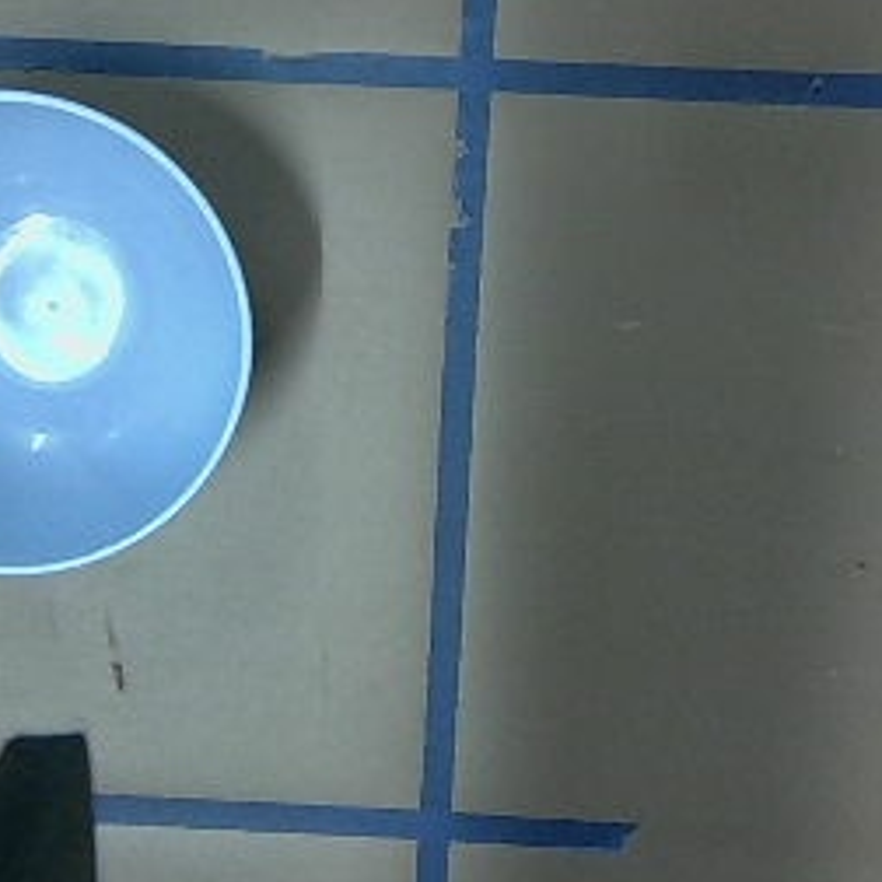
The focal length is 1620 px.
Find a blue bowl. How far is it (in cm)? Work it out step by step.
Pixel: (5, 302)
Edge pixels: (7, 92), (7, 572)
Span in the image = 572 - 92 = 480 px
Real span ~ 13.5 cm
Distance from the camera = focal length * real span / span in the image = 1620 * 13.5 / 480 = 45.6 cm
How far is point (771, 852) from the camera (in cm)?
51.8
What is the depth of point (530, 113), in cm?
48.9
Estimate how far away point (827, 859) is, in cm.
51.8
